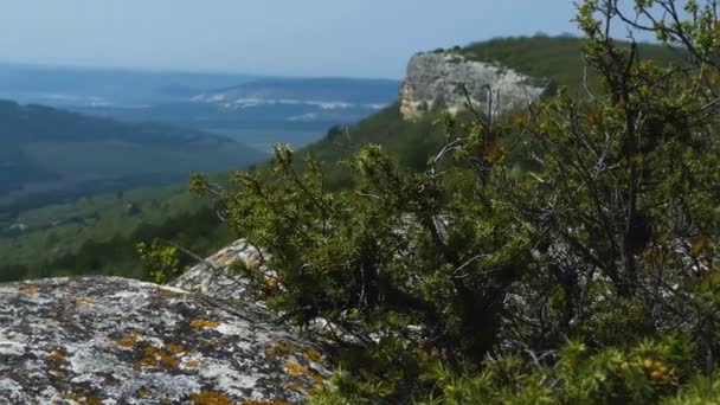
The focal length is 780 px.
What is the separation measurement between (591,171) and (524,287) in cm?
90

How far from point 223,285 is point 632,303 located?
163 inches

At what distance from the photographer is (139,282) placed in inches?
233

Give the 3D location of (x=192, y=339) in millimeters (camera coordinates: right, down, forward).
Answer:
(-1071, 874, 4965)

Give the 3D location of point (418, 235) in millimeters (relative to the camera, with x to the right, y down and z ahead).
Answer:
(356, 198, 4715)

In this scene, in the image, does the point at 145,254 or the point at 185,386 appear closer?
the point at 185,386

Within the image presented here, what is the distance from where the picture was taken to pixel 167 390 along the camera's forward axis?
4398mm

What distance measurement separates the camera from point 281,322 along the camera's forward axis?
5.40 meters

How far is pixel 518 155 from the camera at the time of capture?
6023 mm

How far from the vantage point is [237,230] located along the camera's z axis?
5301mm

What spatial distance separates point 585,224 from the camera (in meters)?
4.93

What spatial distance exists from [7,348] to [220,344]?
1238 mm

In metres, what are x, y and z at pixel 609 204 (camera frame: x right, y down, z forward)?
(1.52, 0.01, 4.75)

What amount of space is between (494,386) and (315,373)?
2.00 metres

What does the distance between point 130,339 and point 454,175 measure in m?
2.31

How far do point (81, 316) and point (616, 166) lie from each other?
11.5 ft

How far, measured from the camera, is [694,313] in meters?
3.96

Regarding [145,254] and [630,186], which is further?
[145,254]

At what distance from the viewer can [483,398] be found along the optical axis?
2930mm

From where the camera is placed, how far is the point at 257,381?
4633mm
